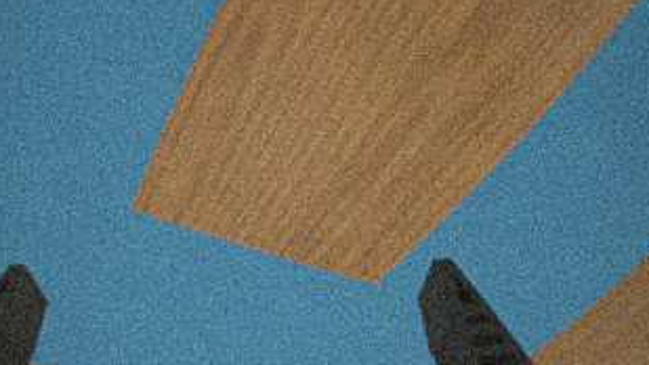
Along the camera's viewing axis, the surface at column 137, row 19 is 29.0 cm out.
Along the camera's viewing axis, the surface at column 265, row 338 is 58.6 cm out.
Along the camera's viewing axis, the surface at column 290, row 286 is 51.1 cm out.
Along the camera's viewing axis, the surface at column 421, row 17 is 31.6 cm out.
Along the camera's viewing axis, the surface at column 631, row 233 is 53.1 cm out.
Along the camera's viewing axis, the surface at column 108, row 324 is 53.4 cm out.
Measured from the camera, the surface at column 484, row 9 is 31.5 cm away.
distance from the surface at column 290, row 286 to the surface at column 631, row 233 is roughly 45.4 cm
